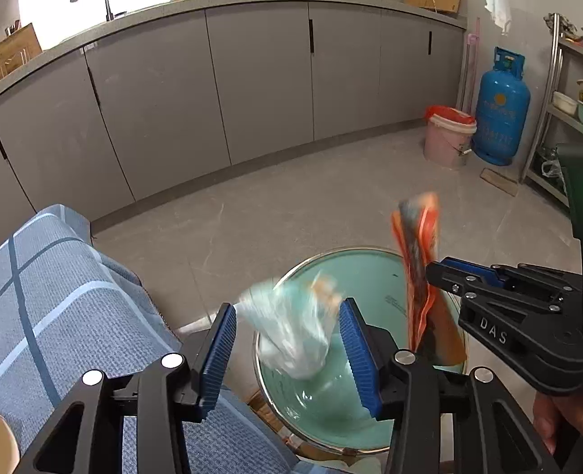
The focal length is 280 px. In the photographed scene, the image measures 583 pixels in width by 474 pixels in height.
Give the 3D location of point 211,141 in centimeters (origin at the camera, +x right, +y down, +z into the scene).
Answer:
(-30.6, -36.9, 99.6)

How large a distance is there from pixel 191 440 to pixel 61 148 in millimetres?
1034

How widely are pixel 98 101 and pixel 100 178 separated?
0.294 metres

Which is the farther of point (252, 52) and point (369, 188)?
point (369, 188)

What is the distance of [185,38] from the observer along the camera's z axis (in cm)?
69.6

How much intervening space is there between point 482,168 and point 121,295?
5.234 ft

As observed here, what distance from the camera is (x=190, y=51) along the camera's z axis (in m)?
0.738

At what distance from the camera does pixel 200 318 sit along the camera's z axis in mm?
703

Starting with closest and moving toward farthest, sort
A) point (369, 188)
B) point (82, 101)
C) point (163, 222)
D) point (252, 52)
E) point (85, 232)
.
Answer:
1. point (85, 232)
2. point (82, 101)
3. point (252, 52)
4. point (163, 222)
5. point (369, 188)

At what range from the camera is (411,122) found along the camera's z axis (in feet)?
4.847

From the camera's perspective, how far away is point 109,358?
13.4 centimetres

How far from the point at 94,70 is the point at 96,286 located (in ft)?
2.807

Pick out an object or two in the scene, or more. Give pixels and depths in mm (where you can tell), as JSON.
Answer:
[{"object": "blue gas cylinder", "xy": [500, 109], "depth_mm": 1011}, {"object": "pink bucket", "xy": [448, 136], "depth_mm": 1069}, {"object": "teal basin", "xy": [361, 262], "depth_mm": 315}, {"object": "blue checked cloth", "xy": [41, 294]}, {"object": "metal shelf", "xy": [581, 123]}]

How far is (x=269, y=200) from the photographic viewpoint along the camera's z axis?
1050mm

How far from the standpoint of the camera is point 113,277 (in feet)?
0.722

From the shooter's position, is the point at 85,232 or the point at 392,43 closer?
the point at 85,232

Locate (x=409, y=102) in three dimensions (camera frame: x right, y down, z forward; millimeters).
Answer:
(678, -764, 1355)

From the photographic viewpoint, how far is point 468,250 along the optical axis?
816 millimetres
